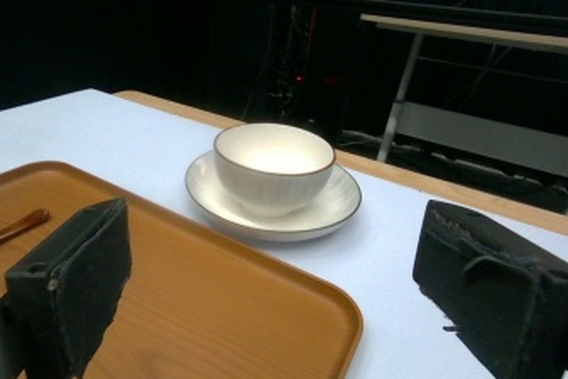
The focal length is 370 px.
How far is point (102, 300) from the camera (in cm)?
7.6
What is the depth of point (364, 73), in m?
1.952
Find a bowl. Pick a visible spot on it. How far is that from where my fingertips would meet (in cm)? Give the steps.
Where the fingertips would meet: at (265, 224), depth ≈ 11.2 cm
Bowl: at (274, 159), depth ≈ 39.2 cm
Ahead = object depth - fingertip depth = 39.2 - 11.2 = 28.0 cm
Right of the fingertips ≈ 3.2 cm
Down from the fingertips ≈ -5.2 cm
Straight-line distance = √(ahead² + right² + down²) = √(28.0² + 3.2² + (-5.2)²) = 28.7 cm
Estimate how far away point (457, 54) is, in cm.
167.4
